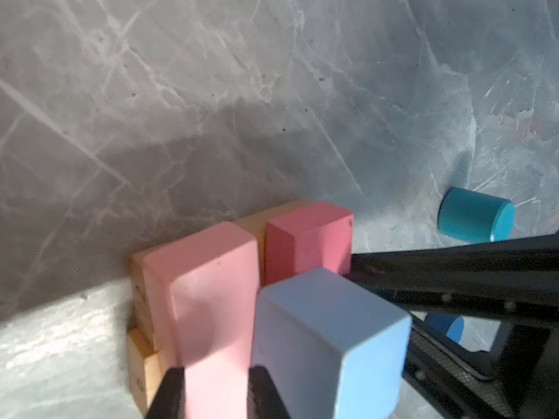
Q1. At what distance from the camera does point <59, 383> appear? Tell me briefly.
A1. Looking through the camera, point <59, 383> is about 10.6 cm away.

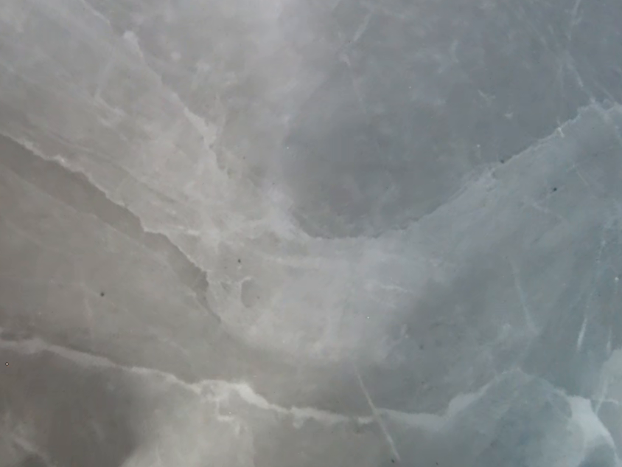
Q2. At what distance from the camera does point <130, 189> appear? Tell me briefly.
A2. Looking through the camera, point <130, 189> is about 11.1 cm away.

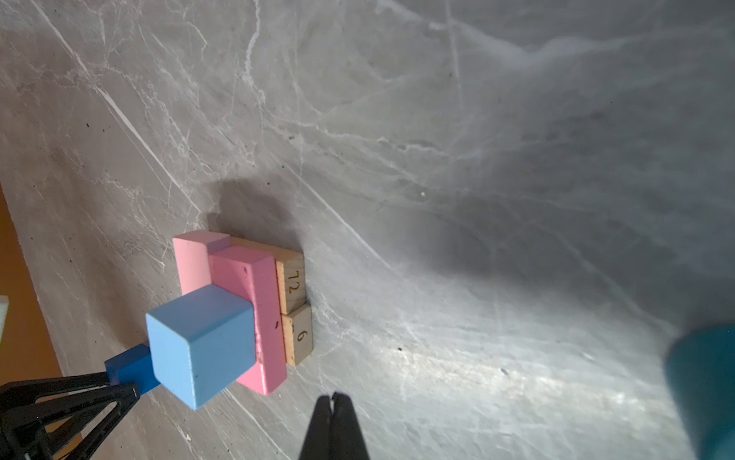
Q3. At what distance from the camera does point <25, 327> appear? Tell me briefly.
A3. Looking through the camera, point <25, 327> is about 45.2 cm away.

